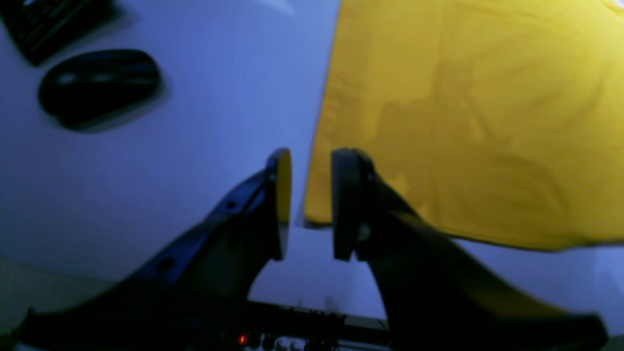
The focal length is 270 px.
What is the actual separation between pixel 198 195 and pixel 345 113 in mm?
171

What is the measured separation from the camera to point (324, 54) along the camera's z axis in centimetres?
32.7

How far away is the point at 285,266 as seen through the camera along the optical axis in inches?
8.91

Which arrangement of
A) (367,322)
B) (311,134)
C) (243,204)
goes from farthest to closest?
(311,134) → (367,322) → (243,204)

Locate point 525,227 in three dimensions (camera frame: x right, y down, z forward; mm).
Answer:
(205, 49, 258)

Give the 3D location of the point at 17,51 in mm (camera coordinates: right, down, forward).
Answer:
(-332, -140, 284)

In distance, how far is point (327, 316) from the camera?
0.212 metres

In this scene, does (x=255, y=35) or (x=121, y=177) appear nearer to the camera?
(x=121, y=177)

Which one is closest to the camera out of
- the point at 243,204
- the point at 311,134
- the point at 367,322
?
the point at 243,204

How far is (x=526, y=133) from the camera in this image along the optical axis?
0.986 ft

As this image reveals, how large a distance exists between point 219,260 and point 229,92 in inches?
10.35

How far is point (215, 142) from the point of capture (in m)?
0.268

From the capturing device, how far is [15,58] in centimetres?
28.5

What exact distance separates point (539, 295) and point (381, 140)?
0.204 m

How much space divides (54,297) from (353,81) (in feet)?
1.111

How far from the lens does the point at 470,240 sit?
0.823 feet

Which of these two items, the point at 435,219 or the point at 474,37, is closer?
the point at 435,219

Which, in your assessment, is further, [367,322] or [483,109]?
[483,109]

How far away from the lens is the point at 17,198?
0.229 m

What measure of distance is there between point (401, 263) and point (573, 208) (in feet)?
1.013

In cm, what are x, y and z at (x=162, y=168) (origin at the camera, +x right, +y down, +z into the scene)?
(-14.8, -1.0, 25.3)

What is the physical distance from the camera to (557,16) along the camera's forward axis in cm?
38.4

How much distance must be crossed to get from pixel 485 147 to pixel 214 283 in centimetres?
31.2
